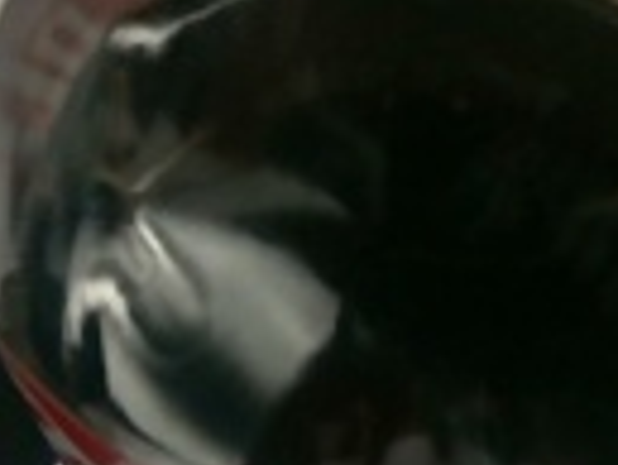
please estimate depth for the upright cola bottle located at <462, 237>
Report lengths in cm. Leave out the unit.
6.3

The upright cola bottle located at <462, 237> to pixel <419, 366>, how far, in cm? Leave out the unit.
0.8

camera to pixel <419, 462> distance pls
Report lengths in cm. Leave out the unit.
6.0

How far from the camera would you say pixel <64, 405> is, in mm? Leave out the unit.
65

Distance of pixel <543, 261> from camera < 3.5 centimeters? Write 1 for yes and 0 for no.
0

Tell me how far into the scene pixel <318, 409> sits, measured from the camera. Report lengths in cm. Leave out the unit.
6.1

